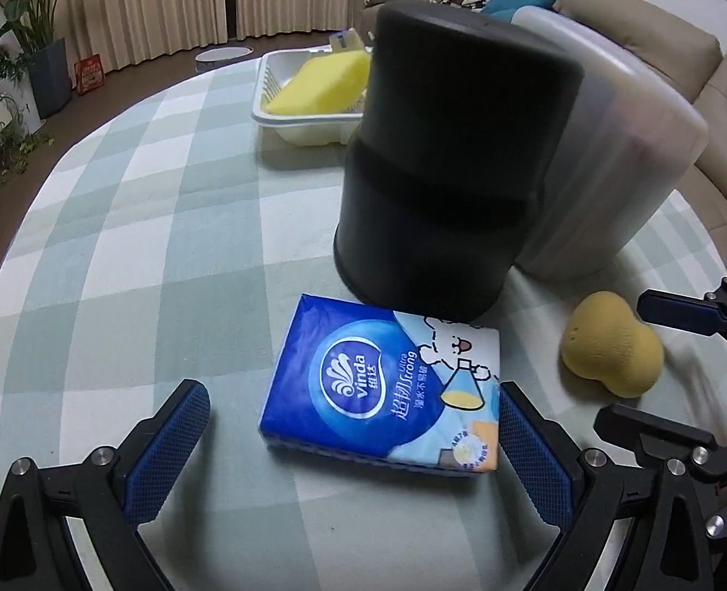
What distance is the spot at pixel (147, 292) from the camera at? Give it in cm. approx. 14.1 cm
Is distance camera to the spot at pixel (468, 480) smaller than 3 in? no
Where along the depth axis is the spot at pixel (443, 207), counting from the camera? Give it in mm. approx. 100 mm
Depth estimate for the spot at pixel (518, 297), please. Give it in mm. approx. 158 mm
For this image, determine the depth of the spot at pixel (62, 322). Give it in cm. approx. 12.4 cm
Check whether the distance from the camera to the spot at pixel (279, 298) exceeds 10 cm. yes
